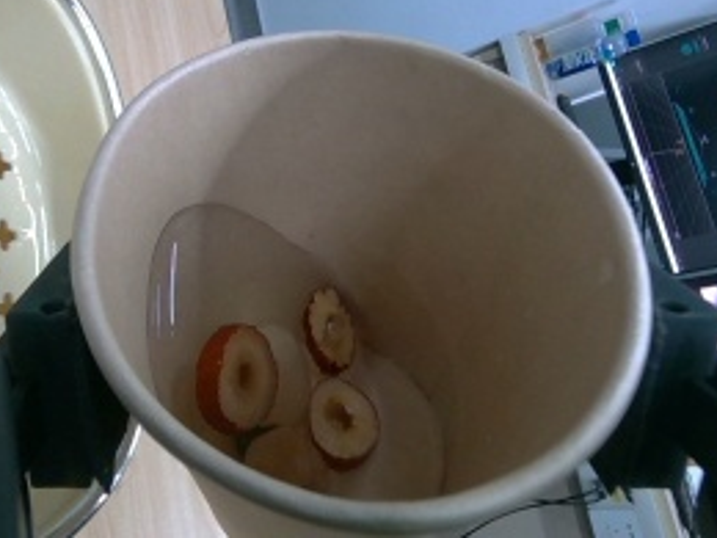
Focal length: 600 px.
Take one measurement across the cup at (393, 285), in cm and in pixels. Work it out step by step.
Physical size ≈ 6.7 cm
Edge pixels: (73, 285), (649, 285)
Apparent size = 649 - 73 = 576 px
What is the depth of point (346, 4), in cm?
156.4
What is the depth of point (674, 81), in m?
1.473
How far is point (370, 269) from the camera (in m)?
0.137
